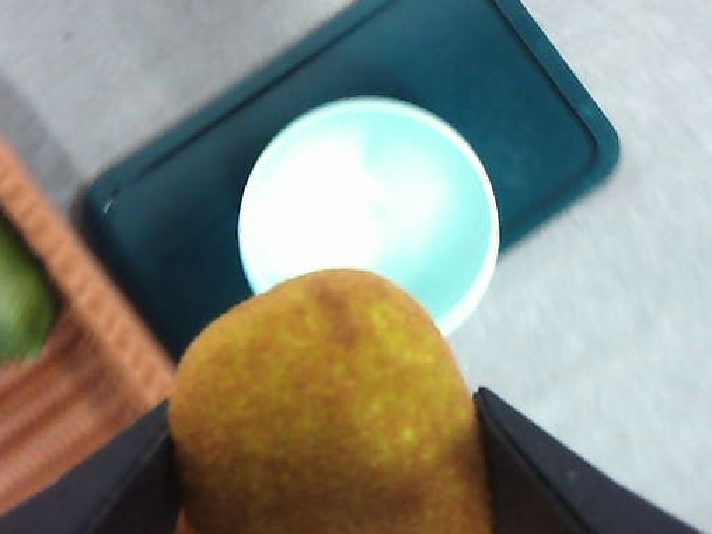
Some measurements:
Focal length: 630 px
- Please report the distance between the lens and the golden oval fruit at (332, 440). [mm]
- 90 mm
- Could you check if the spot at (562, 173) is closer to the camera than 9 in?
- no
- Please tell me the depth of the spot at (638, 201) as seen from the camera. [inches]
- 14.3 in
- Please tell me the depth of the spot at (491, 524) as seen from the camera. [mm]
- 106 mm
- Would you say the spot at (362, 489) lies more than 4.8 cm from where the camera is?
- yes
